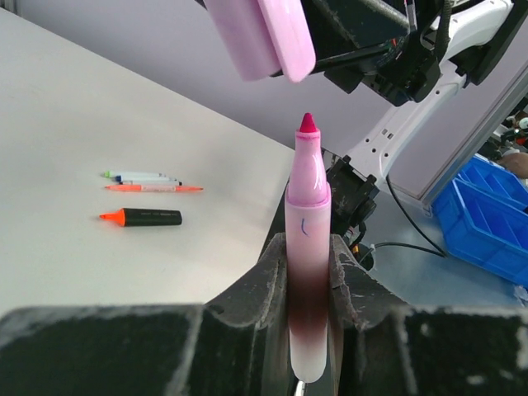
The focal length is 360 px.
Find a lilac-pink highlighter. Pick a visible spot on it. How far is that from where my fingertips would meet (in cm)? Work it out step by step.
Where the fingertips would meet: at (310, 241), depth ≈ 14.9 cm
Lilac-pink highlighter: at (308, 193), depth ≈ 10.8 cm
Forward = object depth - fingertip depth = 10.8 - 14.9 = -4.1 cm
Right of the fingertips ≈ 0.0 cm
Down from the fingertips ≈ -2.0 cm
Straight-line distance = √(forward² + right² + down²) = √((-4.1)² + 0.0² + (-2.0)²) = 4.6 cm
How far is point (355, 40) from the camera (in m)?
0.135
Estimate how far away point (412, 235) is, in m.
0.751
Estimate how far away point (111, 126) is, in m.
0.587
